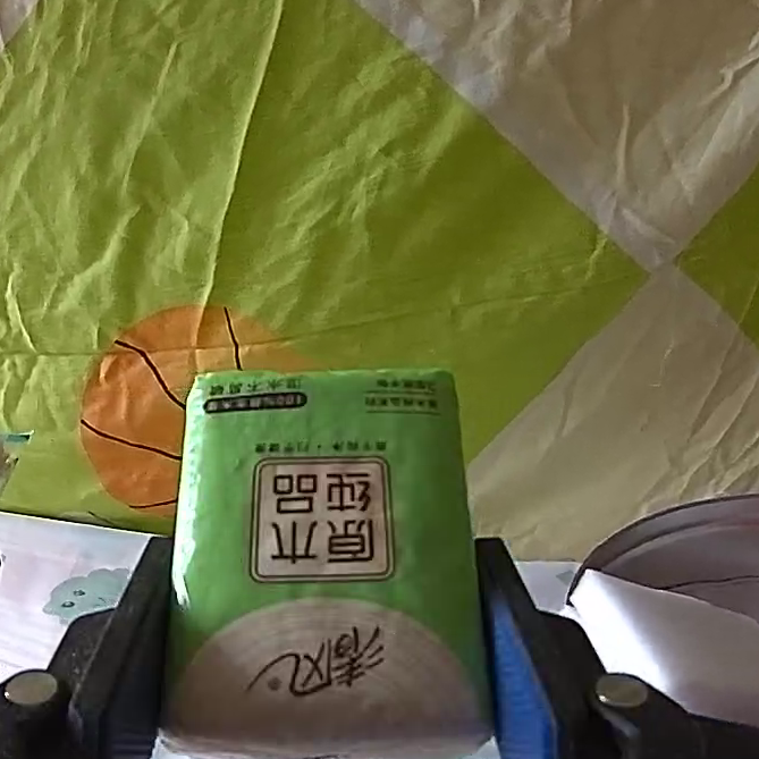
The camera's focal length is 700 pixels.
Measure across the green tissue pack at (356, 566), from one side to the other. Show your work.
Physical span ~ 4.7 cm
Edge pixels: (173, 566), (474, 566)
Span in the image = 474 - 173 = 301 px
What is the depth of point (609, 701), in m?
0.072
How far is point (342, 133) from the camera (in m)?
0.329
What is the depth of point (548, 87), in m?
0.304
